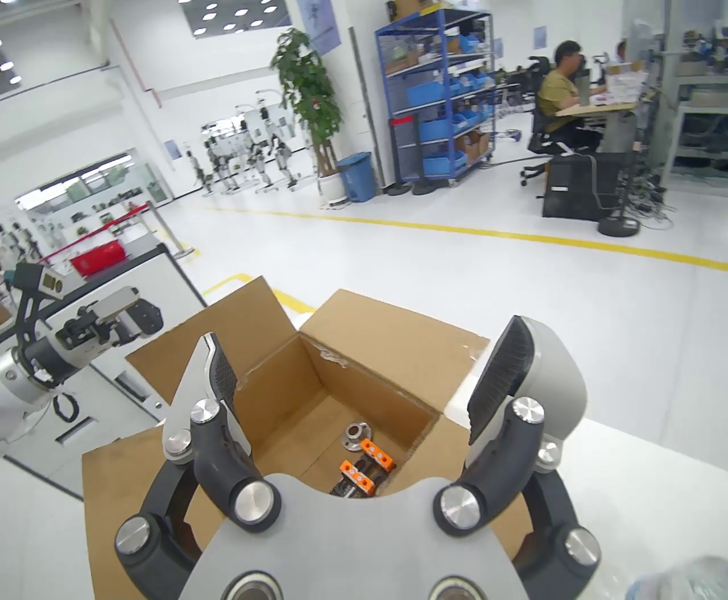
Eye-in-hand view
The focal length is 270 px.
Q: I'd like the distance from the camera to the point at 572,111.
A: It's about 1.95 m away.
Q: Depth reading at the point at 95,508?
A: About 0.28 m from the camera.
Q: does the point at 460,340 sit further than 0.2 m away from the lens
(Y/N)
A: Y
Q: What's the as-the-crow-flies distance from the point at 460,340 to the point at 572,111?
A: approx 2.63 m
